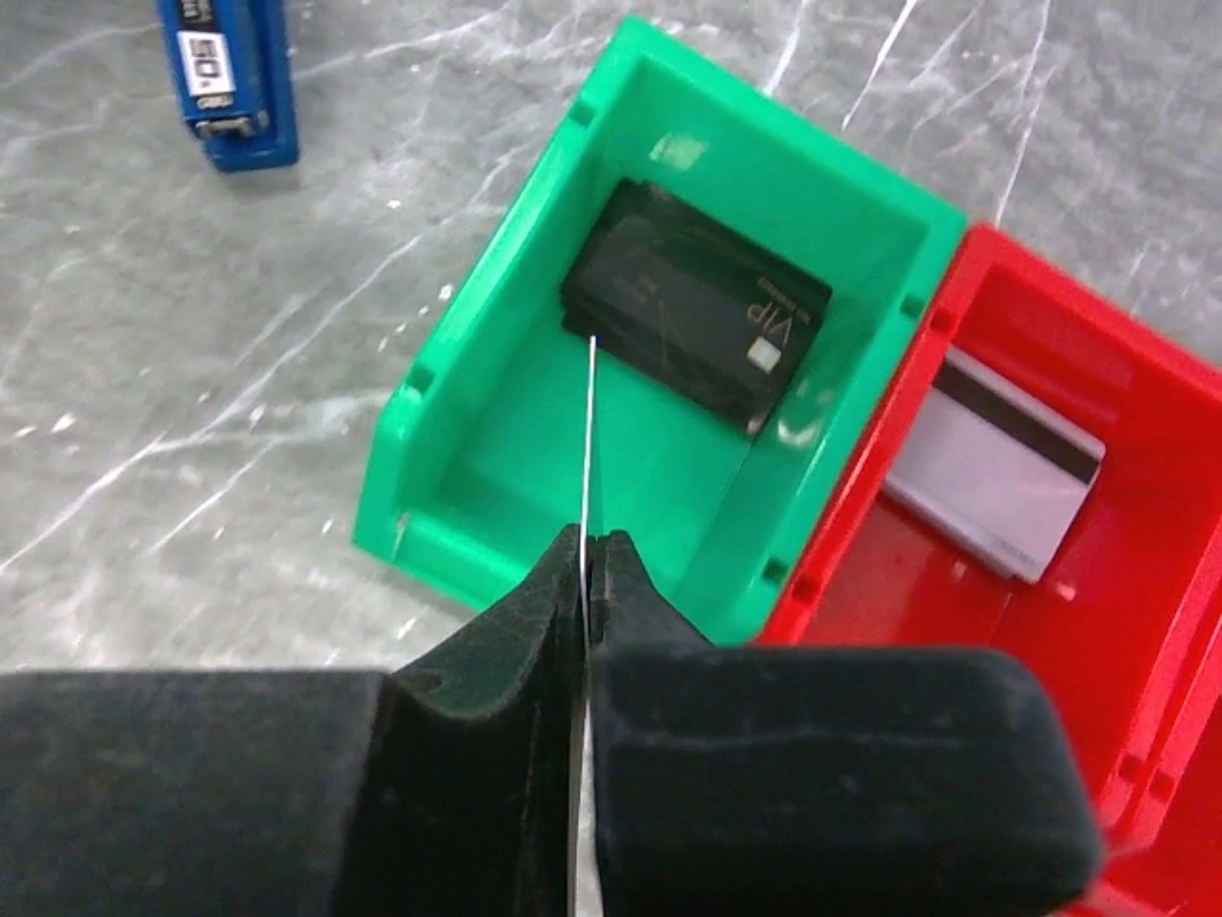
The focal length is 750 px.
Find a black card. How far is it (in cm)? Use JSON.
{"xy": [697, 306], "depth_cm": 28.4}
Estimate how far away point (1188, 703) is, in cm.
21.9
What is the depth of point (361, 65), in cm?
28.9
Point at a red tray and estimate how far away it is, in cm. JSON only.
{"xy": [1146, 631], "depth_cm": 23.4}
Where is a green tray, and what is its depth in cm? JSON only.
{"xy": [497, 459], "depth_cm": 28.2}
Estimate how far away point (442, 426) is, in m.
0.233
